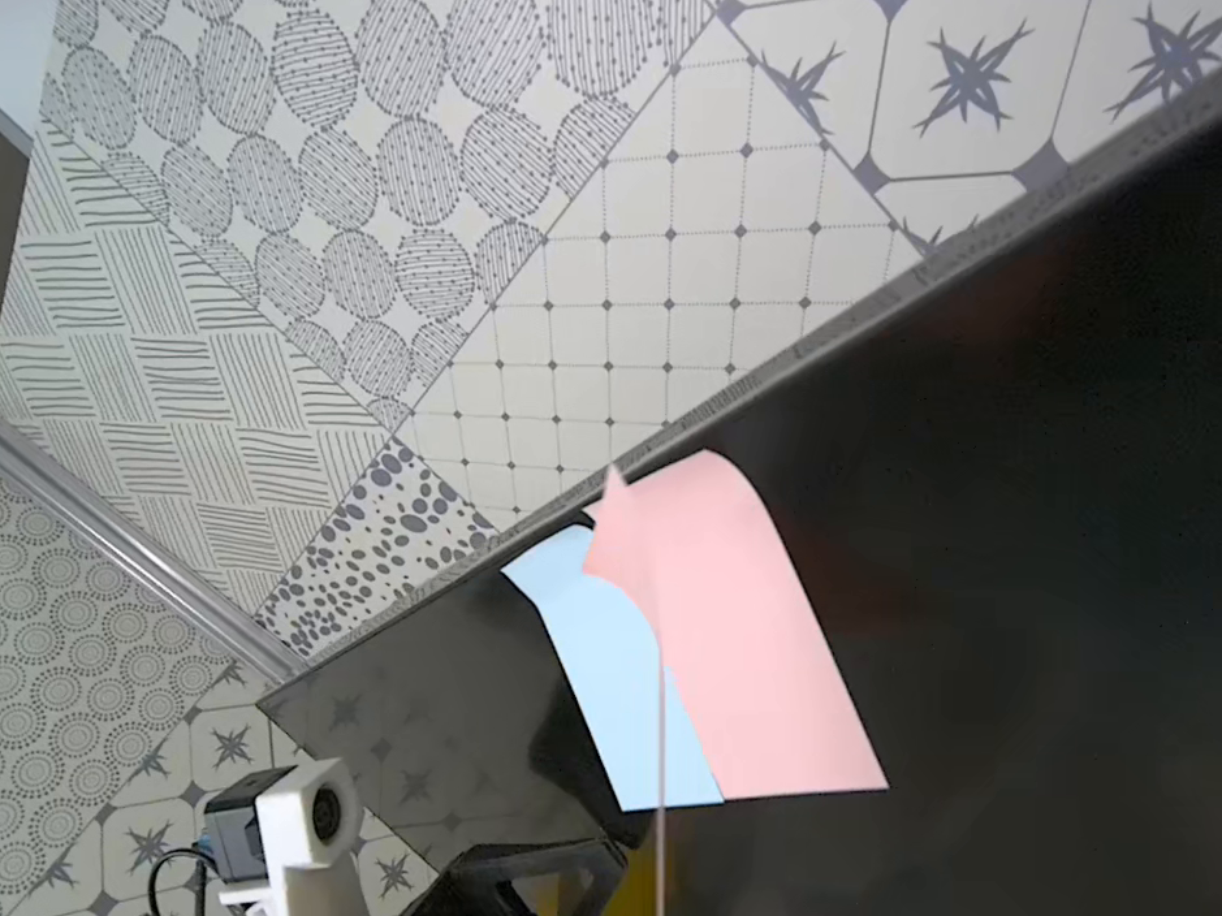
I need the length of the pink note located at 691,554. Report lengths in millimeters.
approx. 88mm
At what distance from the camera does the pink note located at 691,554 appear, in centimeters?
approx. 19.8cm
